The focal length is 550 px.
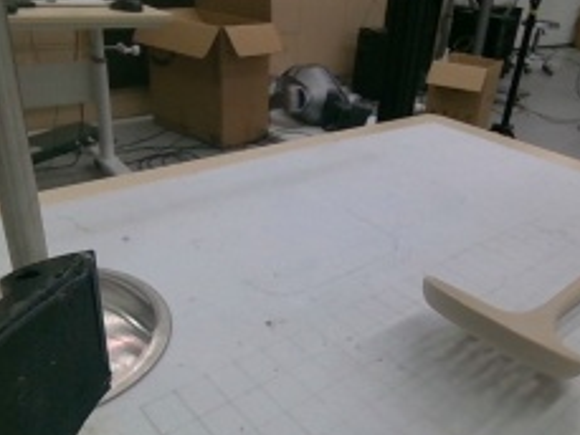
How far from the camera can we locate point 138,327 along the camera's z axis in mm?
340

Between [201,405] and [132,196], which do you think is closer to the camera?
[201,405]

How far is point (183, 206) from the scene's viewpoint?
50.6 cm

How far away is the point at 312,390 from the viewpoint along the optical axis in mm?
304

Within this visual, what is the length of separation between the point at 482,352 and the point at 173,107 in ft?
7.726

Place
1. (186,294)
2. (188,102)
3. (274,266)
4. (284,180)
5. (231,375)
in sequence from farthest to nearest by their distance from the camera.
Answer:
(188,102) > (284,180) > (274,266) > (186,294) > (231,375)

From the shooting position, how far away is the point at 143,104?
267.9 centimetres

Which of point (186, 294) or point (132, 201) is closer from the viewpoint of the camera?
point (186, 294)

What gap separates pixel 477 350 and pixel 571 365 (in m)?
0.077

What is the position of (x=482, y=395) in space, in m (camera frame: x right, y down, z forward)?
(0.111, 0.103, 0.306)

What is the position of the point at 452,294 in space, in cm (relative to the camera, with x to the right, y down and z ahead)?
(9.0, 4.3, 30.1)

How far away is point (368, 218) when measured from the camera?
504mm

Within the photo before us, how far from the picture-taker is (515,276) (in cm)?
42.8

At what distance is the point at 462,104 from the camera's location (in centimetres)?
271.4

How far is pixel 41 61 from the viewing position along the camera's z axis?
2105mm

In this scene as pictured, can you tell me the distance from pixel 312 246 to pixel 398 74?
1.835 meters

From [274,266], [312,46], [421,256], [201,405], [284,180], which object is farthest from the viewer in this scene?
[312,46]

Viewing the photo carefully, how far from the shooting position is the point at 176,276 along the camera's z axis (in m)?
0.400

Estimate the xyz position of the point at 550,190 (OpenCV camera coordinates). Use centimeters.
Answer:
(29.0, -2.9, 60.0)

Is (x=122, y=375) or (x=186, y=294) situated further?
(x=186, y=294)

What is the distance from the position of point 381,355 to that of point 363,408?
47 millimetres

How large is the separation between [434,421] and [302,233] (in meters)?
0.216

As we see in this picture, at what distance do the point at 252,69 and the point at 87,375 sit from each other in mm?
2336
